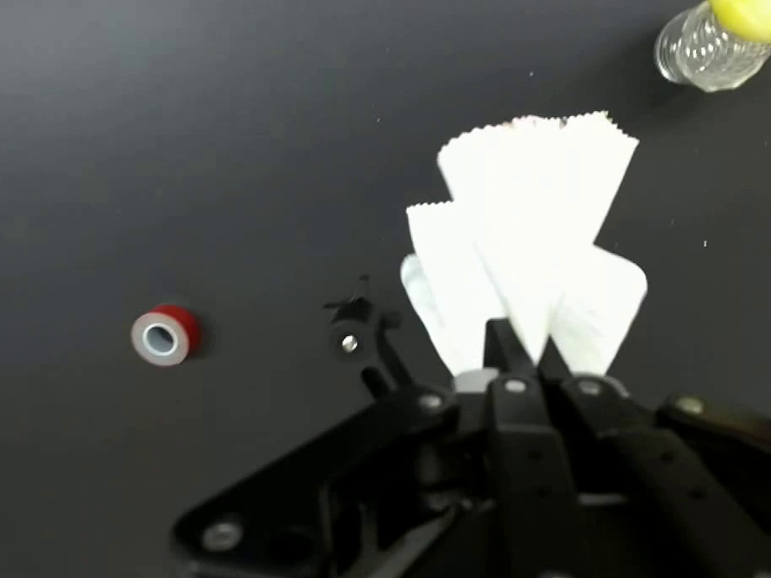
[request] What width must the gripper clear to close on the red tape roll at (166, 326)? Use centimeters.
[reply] 6.0 cm
